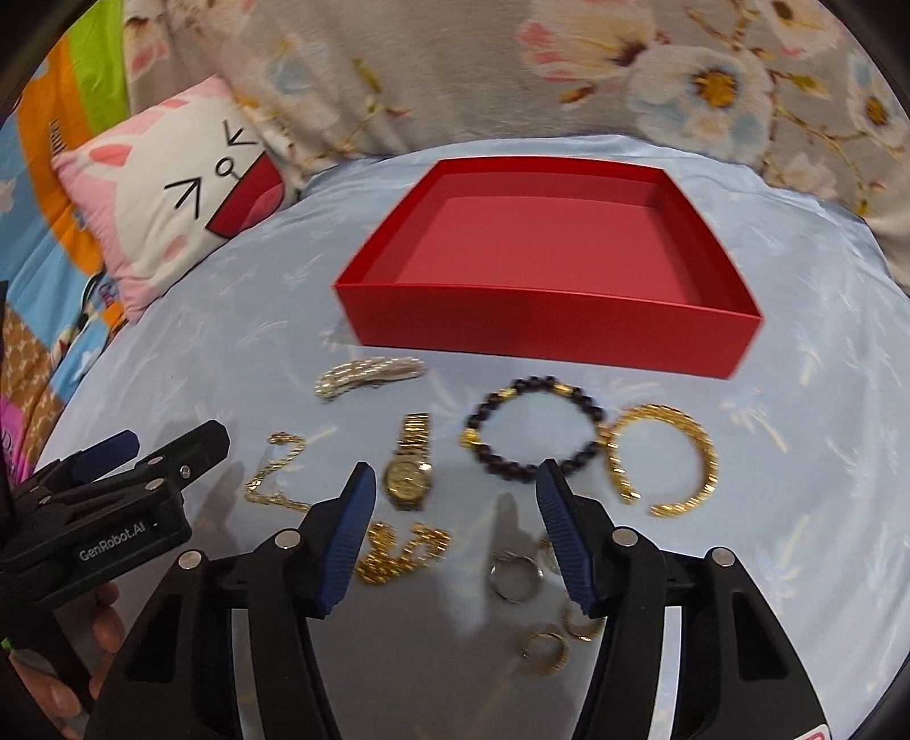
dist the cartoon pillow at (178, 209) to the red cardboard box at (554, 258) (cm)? It's about 50.0 cm.
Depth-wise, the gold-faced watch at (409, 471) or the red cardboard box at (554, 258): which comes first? The gold-faced watch sits closer.
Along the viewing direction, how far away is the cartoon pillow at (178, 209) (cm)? The camera is 33.5 cm from the cartoon pillow at (178, 209).
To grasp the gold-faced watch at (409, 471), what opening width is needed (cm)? I'd put it at 1.8 cm.
